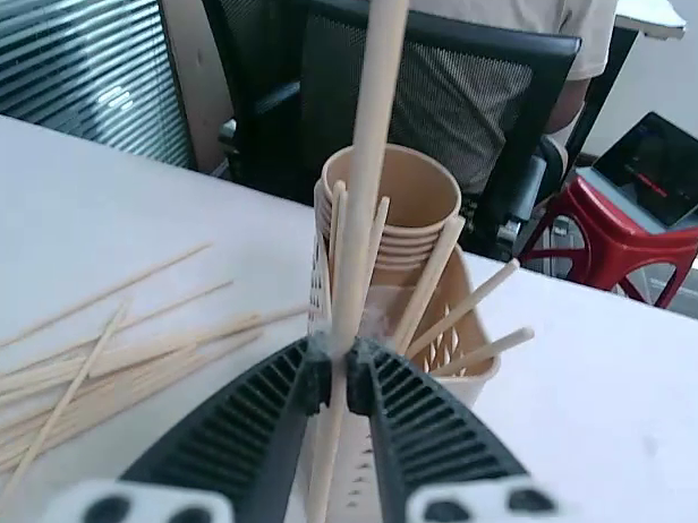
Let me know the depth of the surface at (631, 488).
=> ~378 millimeters
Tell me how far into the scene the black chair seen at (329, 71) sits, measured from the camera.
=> ~653 millimeters
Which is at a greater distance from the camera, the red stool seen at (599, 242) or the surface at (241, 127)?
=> the red stool seen at (599, 242)
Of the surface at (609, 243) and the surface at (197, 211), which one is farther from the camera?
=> the surface at (609, 243)
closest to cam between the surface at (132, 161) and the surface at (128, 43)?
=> the surface at (132, 161)
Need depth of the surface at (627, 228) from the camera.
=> ~1086 millimeters
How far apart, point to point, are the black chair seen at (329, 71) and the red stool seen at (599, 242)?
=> ~781 millimeters
